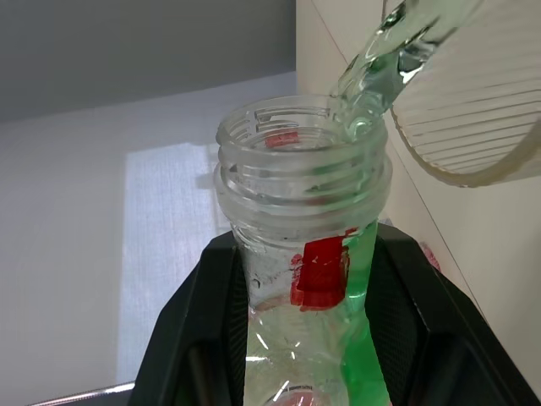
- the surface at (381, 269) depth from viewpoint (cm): 7.1
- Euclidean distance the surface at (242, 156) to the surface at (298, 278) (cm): 2.7
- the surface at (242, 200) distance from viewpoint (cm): 6.6
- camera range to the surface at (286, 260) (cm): 6.8
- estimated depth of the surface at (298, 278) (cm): 6.9
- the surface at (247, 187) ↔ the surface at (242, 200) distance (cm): 0.3
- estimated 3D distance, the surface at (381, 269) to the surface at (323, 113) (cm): 3.6
